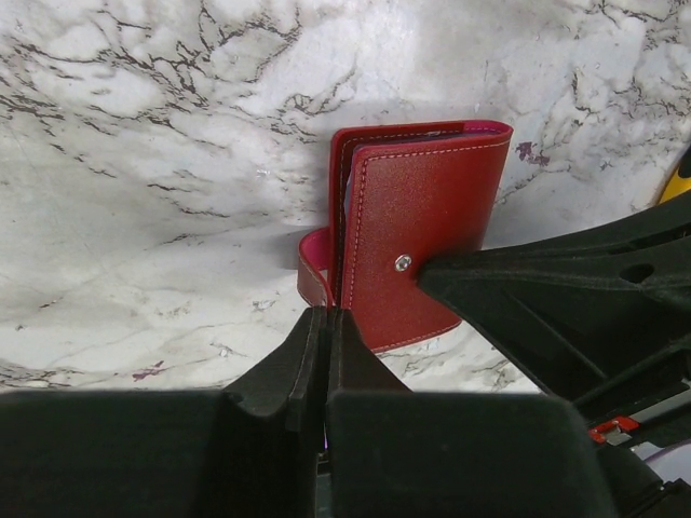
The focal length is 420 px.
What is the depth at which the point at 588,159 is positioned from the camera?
0.220 meters

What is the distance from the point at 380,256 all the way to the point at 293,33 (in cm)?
8.6

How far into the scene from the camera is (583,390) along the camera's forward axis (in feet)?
0.540

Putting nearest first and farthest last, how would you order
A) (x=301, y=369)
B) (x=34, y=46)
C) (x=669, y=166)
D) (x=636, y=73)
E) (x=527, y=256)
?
(x=301, y=369) → (x=34, y=46) → (x=527, y=256) → (x=636, y=73) → (x=669, y=166)

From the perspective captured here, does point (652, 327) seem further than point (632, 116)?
No

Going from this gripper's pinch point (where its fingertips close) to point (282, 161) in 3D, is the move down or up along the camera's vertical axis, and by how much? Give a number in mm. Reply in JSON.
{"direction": "up", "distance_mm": 57}

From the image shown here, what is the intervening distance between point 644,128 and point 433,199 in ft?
0.479

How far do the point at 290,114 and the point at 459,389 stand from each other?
228 millimetres

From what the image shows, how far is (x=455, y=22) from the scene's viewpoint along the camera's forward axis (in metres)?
0.153

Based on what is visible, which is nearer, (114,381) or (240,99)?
(240,99)

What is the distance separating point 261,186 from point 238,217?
1.5 centimetres

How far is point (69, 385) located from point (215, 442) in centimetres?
17.6

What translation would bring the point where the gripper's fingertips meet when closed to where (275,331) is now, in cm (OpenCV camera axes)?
(-2.8, 1.3, 5.2)

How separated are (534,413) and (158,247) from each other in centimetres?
15.1

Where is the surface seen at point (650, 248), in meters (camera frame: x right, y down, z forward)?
(0.099, -0.005, 0.138)

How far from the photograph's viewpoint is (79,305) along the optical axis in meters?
0.156

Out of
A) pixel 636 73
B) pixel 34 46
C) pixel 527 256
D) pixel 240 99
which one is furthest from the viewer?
pixel 636 73

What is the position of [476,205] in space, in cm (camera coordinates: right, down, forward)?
(5.4, -2.5, 18.0)

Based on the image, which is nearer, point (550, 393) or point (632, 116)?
point (550, 393)

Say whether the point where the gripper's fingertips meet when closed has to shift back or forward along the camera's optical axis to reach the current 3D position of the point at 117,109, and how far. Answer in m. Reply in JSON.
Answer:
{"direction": "back", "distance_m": 0.022}

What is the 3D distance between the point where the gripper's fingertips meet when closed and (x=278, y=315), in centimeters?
5.4

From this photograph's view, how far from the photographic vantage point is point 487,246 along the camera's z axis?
0.743 feet

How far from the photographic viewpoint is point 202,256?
16.5cm

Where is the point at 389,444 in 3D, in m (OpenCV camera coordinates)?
(0.003, 0.013, 0.031)

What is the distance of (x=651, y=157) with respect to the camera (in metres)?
0.240

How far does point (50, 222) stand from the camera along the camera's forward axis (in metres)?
0.137

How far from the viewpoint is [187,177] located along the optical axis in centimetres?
14.6
